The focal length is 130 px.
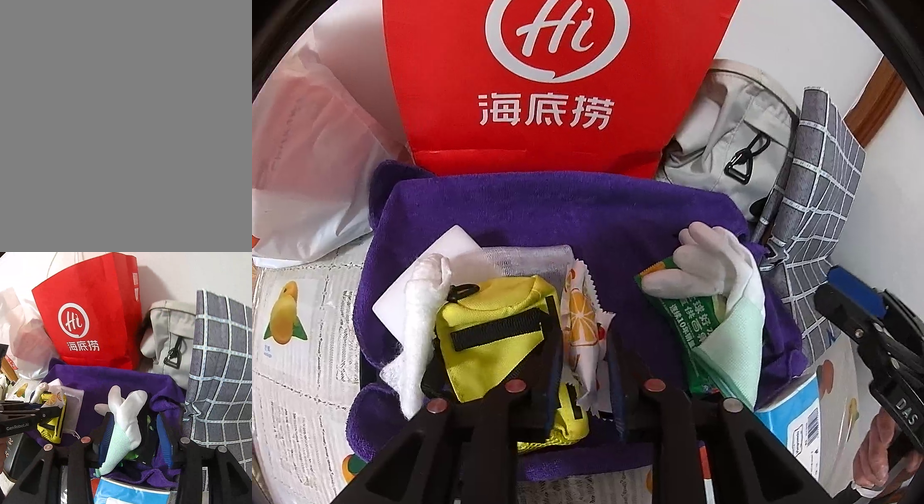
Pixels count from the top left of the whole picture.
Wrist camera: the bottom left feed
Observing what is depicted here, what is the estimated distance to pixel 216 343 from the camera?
132 mm

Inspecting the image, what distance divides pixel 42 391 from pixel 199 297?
0.336m

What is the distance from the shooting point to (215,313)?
0.404 feet

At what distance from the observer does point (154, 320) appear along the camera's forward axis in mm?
212

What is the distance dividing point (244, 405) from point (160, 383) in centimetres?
17.7

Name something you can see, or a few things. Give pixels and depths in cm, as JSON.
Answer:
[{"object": "gray checked cushion", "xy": [237, 383], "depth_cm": 14.4}, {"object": "white glove", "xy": [128, 416], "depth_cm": 17.0}]

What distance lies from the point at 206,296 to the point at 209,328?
48mm

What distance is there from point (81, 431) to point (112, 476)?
120 millimetres

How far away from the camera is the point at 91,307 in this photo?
0.668ft

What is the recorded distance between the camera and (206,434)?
167mm

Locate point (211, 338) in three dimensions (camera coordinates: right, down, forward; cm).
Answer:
(10.9, -5.3, 13.3)

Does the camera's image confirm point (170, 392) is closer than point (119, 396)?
No

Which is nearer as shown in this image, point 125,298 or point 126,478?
point 126,478

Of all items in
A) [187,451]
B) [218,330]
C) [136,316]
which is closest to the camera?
[187,451]

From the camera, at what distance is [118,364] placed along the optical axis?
0.290 m

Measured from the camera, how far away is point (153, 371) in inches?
11.53

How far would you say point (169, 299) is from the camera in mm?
255

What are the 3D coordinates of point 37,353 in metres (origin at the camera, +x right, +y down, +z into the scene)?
(-0.265, -0.074, 0.313)
